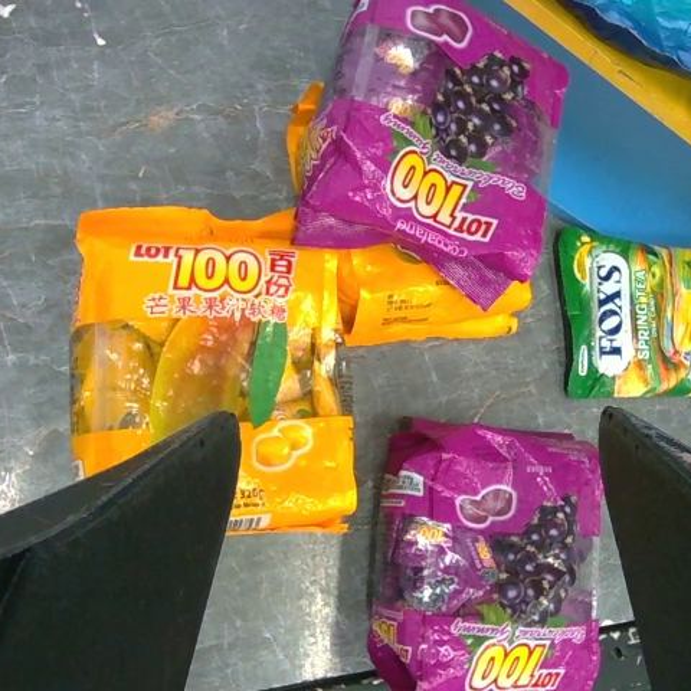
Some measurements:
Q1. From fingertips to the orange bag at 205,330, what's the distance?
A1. 18 cm

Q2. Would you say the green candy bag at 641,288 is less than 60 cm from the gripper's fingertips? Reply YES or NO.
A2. YES

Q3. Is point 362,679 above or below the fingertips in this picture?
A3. below

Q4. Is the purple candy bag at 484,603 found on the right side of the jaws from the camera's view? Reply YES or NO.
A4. YES

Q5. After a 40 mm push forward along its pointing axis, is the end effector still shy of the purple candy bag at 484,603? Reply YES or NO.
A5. NO

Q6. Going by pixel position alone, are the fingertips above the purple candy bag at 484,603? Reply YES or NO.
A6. YES

